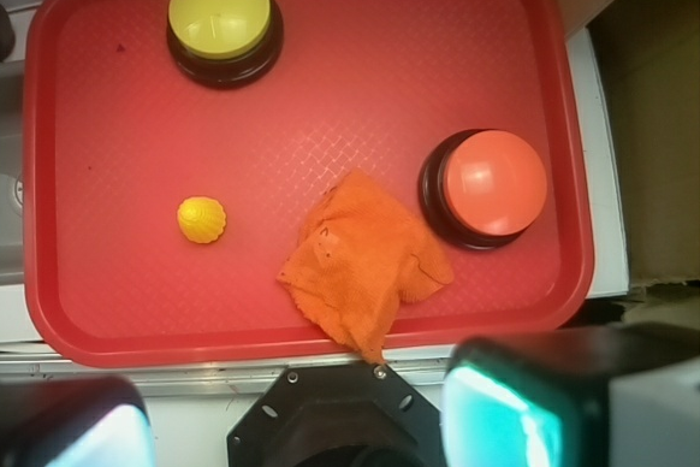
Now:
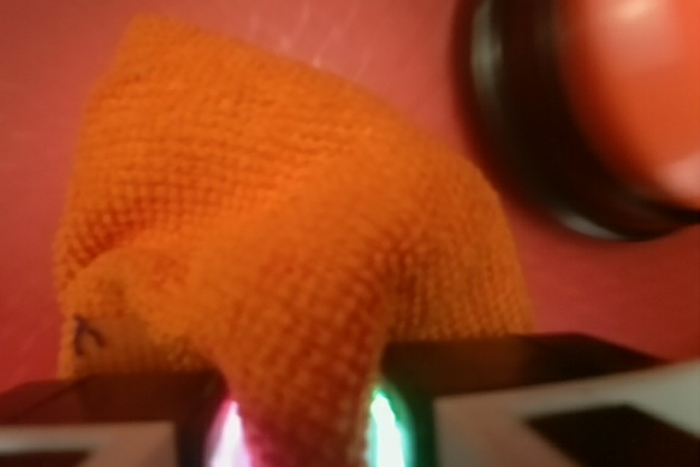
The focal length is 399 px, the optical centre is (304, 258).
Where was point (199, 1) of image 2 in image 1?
[342, 159]
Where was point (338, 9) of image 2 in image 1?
[385, 168]
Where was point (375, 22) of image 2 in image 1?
[396, 173]
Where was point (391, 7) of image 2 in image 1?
[401, 169]
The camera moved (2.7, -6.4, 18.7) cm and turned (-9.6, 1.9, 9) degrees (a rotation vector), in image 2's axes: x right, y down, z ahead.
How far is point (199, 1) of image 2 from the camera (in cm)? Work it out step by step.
Match in image 1: (342, 159)
Lens distortion: too large to triangulate
Depth by eye: about 8.7 cm
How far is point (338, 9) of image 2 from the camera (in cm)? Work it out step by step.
Match in image 1: (385, 168)
Lens distortion: too large to triangulate
Depth by eye: about 8.8 cm
